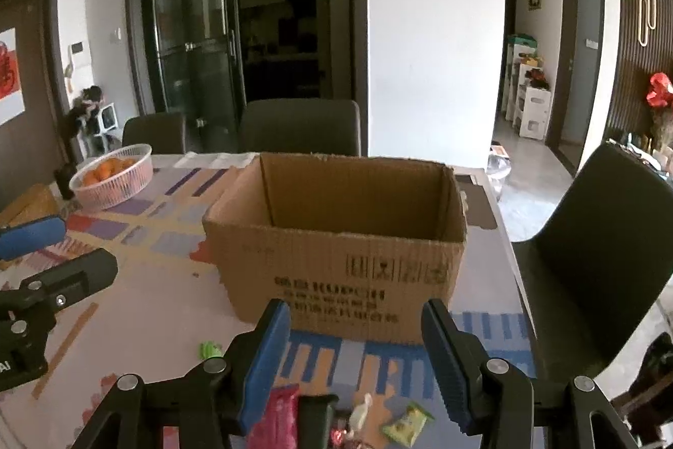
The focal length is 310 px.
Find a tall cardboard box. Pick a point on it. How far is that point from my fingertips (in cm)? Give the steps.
Where the fingertips would meet: pixel (358, 307), depth: about 12.9 cm
Tall cardboard box: pixel (355, 241), depth: about 23.9 cm
Forward = object depth - fingertip depth = 23.9 - 12.9 = 11.0 cm
Right of the fingertips: about -0.1 cm
Down from the fingertips: about -2.1 cm
Straight-line distance = sqrt(forward^2 + right^2 + down^2) = sqrt(11.0^2 + (-0.1)^2 + (-2.1)^2) = 11.2 cm
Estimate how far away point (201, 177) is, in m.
0.682
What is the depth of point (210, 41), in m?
1.454
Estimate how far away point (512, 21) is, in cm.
354.9
